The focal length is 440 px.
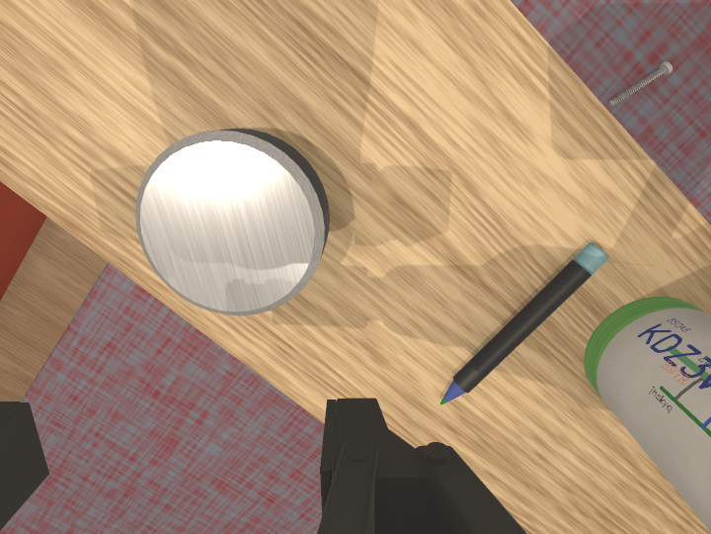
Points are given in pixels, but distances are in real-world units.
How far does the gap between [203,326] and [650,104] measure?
251 millimetres

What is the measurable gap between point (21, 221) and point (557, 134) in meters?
0.91

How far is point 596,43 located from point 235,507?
334mm

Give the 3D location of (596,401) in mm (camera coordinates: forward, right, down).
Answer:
(256, 141, 79)

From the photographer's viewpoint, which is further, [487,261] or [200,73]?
[487,261]

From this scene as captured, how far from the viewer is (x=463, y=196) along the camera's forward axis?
0.22 metres

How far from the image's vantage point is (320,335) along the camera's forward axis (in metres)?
0.25

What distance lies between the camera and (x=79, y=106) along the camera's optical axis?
211 mm

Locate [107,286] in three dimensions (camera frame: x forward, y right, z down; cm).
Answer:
(24.2, -13.7, 1.1)

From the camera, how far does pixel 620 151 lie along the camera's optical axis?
0.21m

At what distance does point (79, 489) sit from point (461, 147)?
32.1 centimetres

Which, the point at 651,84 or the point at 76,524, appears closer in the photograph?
the point at 651,84

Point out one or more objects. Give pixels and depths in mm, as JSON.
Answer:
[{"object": "marker", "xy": [527, 320], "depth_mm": 228}, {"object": "can", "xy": [233, 221], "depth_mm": 191}, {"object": "bolt", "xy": [663, 69], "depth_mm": 194}]

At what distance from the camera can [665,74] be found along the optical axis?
0.20 m

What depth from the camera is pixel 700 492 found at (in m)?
0.16

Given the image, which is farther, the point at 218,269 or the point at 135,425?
the point at 135,425

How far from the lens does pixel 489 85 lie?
202 millimetres

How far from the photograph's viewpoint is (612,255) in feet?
0.74
